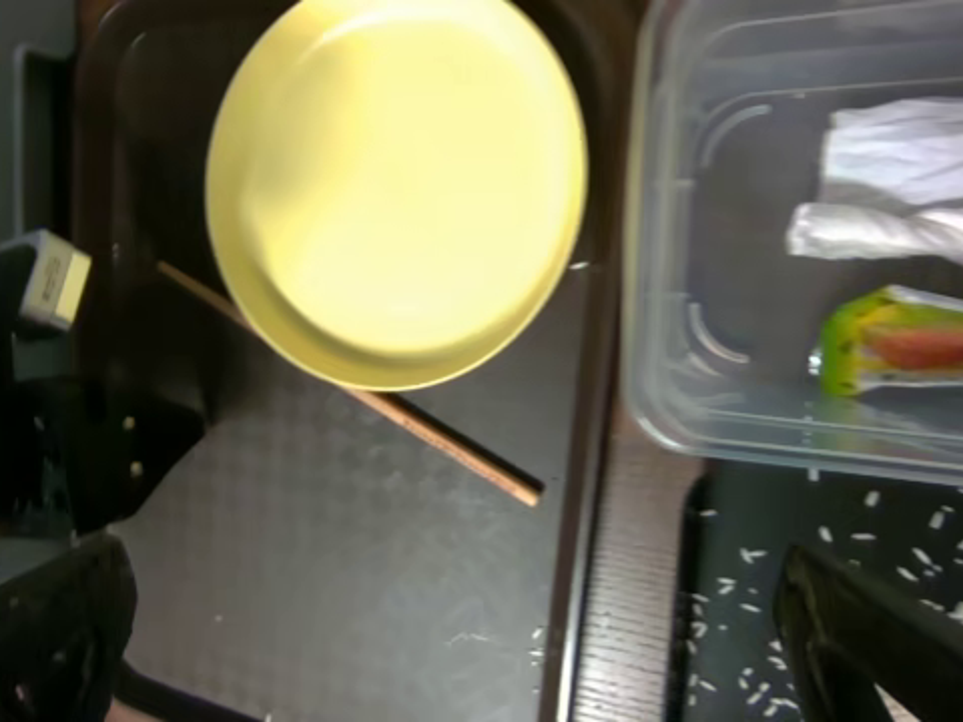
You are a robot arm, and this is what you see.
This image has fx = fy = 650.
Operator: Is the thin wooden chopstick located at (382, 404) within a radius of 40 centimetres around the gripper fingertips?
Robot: yep
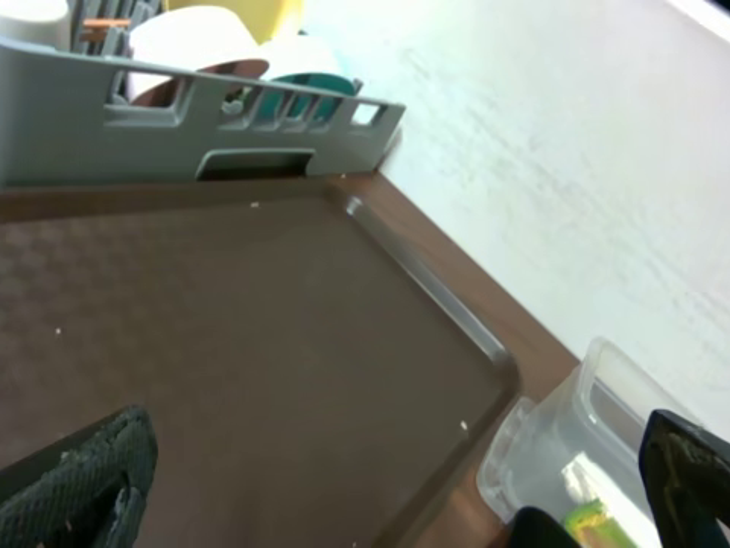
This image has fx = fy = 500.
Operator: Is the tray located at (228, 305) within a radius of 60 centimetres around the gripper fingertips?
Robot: yep
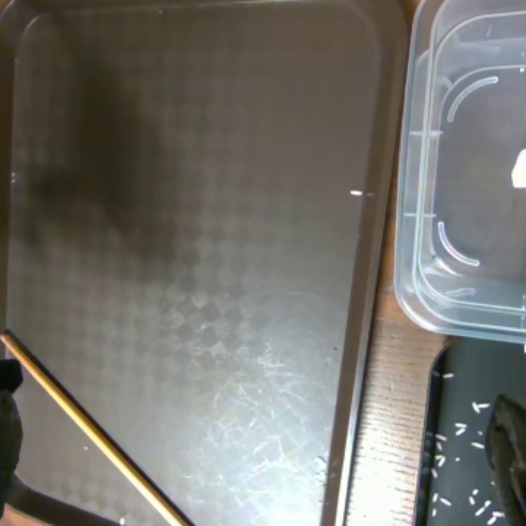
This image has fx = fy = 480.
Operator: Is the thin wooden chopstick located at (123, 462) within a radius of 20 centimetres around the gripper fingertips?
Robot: nope
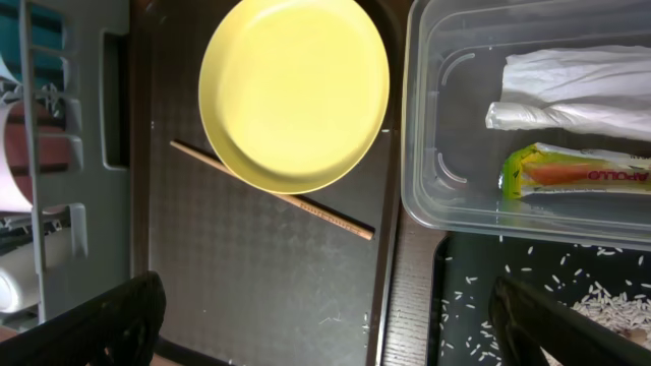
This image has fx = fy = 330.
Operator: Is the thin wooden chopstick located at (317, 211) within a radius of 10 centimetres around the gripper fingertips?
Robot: nope
